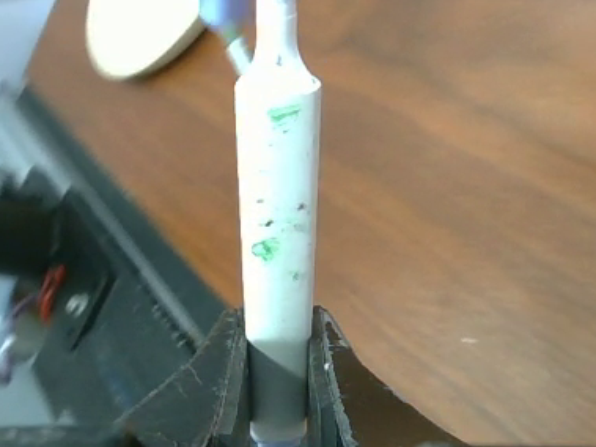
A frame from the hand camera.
Estimate the camera's range to the pen at 282,177. [m] Return JSON.
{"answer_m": 0.098}
Judging by depth only, is the surface at 96,44 nearer to the viewer than the surface at 140,285? Return JSON.
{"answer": false}
Under 0.5 m from the camera, the surface at 456,411? Return JSON.
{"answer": true}
how far is it the surface at 348,206 to the pen at 282,177
[m] Return JSON.
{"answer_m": 0.211}
Tell me the distance from the viewpoint to the surface at 348,206. [m] Return JSON.
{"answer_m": 0.307}
